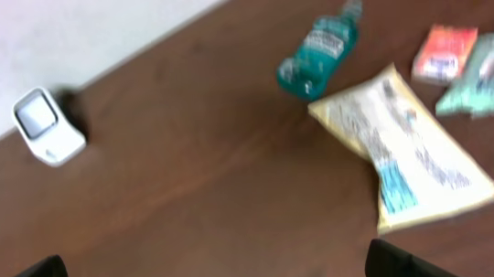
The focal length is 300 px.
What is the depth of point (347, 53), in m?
0.456
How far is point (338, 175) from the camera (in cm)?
41.0
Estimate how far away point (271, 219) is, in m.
0.420
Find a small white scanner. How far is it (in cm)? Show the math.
Position in the image: (54, 138)
Opposite edges: (22, 99), (69, 158)
Span in the image = √((69 - 22)² + (158 - 99)²) = 75 px
Physical span ≈ 13.8 cm
Distance = focal length · physical span / span in the image = 300 · 13.8 / 75 = 55.2 cm
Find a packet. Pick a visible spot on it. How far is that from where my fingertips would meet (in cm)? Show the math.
Where the fingertips would meet: at (206, 272), depth ≈ 9.5 cm
Packet: at (435, 186), depth ≈ 35.7 cm
Ahead = object depth - fingertip depth = 35.7 - 9.5 = 26.2 cm
Right of the fingertips ≈ 27.8 cm
Down from the fingertips ≈ -0.7 cm
Total distance = √(ahead² + right² + down²) = √(26.2² + 27.8² + (-0.7)²) = 38.2 cm
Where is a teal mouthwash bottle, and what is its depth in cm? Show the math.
Position in the image: (306, 71)
Opposite edges: (307, 34), (343, 59)
Span in the image = √((343 - 307)² + (59 - 34)²) = 44 px
Physical span ≈ 6.9 cm
Distance = focal length · physical span / span in the image = 300 · 6.9 / 44 = 47.0 cm
